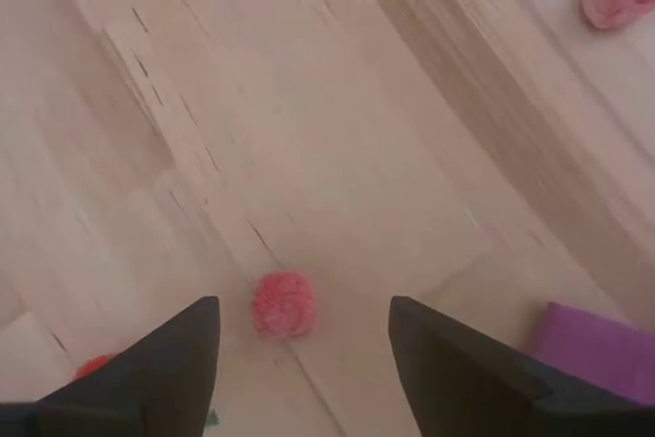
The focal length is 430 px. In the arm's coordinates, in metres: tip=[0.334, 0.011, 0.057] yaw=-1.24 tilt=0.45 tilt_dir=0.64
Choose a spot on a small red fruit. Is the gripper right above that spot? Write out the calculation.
Small red fruit: at (283, 304)
Spot straight below the gripper: (320, 292)
Gap right in the picture ≈ -0.016 m
Gap up in the picture ≈ -0.005 m
Picture right, in the arm's axes = (cos(yaw), sin(yaw)) = (cos(-1.24), sin(-1.24)) = (0.325, -0.946)
Picture up, in the arm's axes = (-sin(yaw), cos(yaw)) = (0.946, 0.325)
Move = gap right × picture right + gap up × picture up = -0.016 × (0.325, -0.946) + (-0.005) × (0.946, 0.325) = (-0.010, 0.014) m
New position = tip + move = (0.334, 0.011) + (-0.010, 0.014) = (0.324, 0.025) m
Distance to move = √((-0.010)² + 0.014²) = 0.017 m
Lined up (within 0.02 m)? 0.017 < 0.02, so yes
